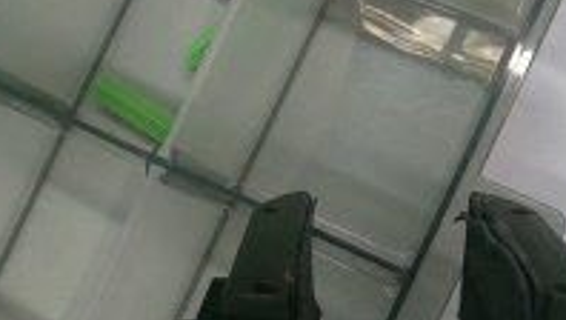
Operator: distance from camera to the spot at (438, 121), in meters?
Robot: From the lens, the spot at (438, 121) is about 0.144 m away.
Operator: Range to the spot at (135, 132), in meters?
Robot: Seen from the camera, the spot at (135, 132) lies at a depth of 0.160 m.
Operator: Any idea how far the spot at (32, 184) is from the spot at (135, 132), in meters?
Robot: Between the spot at (32, 184) and the spot at (135, 132), the distance is 0.029 m.
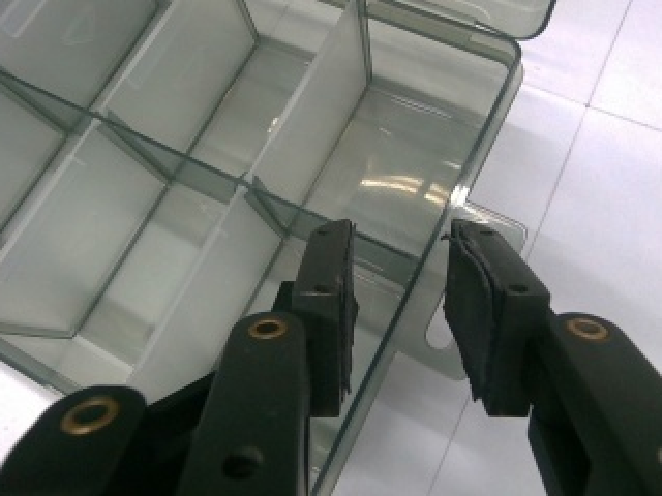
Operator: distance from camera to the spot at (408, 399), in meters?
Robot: From the lens, the spot at (408, 399) is about 0.134 m away.
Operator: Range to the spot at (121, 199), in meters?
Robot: Seen from the camera, the spot at (121, 199) lies at a depth of 0.148 m.
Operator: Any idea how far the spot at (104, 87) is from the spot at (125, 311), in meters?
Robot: Between the spot at (104, 87) and the spot at (125, 311), the distance is 0.091 m.
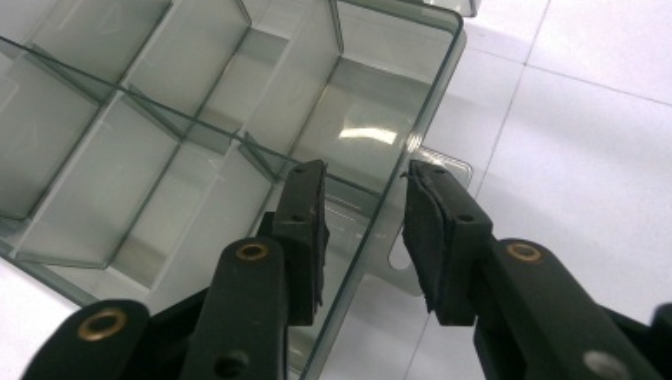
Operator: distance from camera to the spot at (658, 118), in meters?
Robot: From the lens, the spot at (658, 118) is about 0.142 m away.
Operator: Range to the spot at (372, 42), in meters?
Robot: Seen from the camera, the spot at (372, 42) lies at a depth of 0.155 m.
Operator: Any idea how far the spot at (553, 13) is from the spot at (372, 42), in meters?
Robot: Between the spot at (553, 13) and the spot at (372, 42), the distance is 0.080 m.
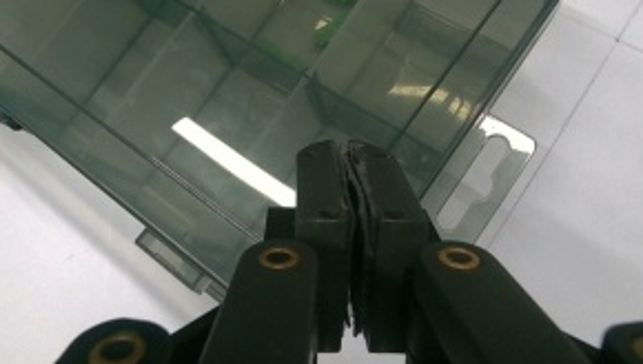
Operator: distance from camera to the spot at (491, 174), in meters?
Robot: From the lens, the spot at (491, 174) is about 0.145 m away.
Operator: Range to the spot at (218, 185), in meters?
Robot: Seen from the camera, the spot at (218, 185) lies at a depth of 0.189 m.
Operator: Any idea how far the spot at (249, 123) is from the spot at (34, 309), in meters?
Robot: Between the spot at (249, 123) and the spot at (34, 309), the distance is 0.115 m.
